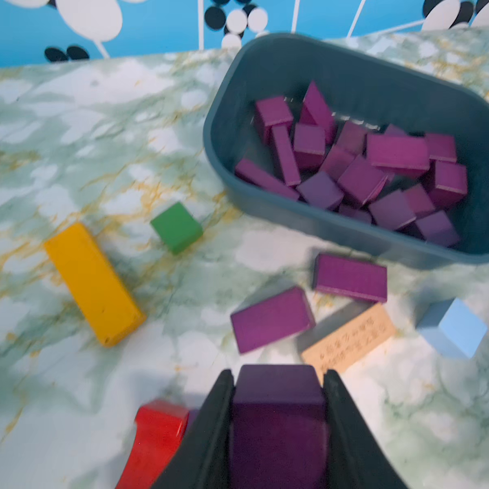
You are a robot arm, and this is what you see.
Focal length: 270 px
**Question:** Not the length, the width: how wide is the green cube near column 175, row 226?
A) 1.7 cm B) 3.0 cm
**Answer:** B) 3.0 cm

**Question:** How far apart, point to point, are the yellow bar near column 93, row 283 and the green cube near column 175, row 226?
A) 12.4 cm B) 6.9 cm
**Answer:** B) 6.9 cm

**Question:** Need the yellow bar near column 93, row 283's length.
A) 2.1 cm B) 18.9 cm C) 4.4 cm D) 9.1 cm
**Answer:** D) 9.1 cm

